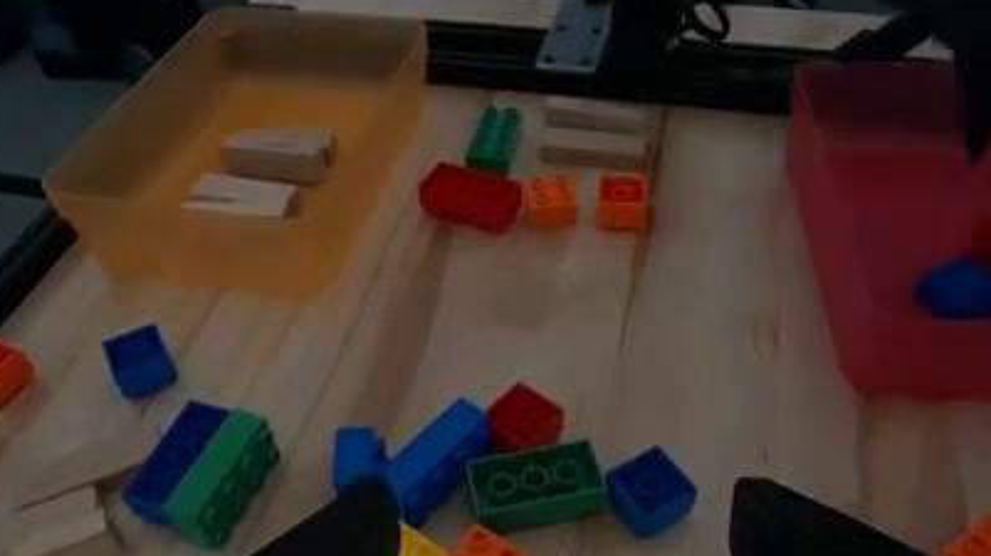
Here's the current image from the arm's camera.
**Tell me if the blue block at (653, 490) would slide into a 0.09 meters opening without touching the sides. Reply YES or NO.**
YES.

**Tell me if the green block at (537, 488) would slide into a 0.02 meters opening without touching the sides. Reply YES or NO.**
NO.

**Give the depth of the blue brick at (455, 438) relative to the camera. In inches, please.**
Roughly 15.6 inches.

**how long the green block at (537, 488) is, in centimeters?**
Roughly 6.5 centimeters.

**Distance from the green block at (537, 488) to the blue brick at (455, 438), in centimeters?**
Roughly 4.7 centimeters.

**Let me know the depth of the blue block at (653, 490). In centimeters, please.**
Roughly 38.7 centimeters.

